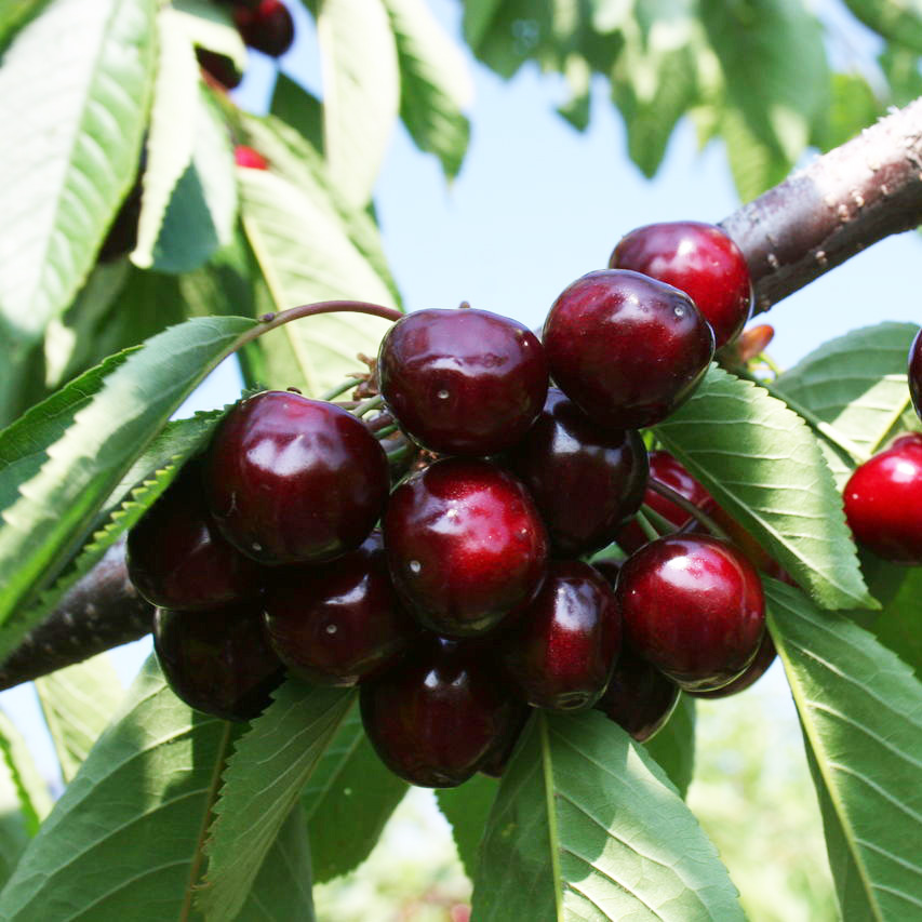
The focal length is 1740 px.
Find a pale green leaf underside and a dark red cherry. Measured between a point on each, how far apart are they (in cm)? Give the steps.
Pale green leaf underside: at (593, 834), depth ≈ 25.6 cm
Dark red cherry: at (294, 479), depth ≈ 24.1 cm
Offset across the image ≈ 6.8 cm
Depth offset = 25.6 − 24.1 = 1.5 cm
Distance = √(offset across the image² + depth offset²) = √(6.8² + 1.5²) = 7.0 cm
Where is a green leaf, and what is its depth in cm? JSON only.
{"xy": [769, 483], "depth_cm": 26.5}
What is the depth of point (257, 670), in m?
0.263
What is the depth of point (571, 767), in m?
0.261
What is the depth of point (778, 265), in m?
0.321
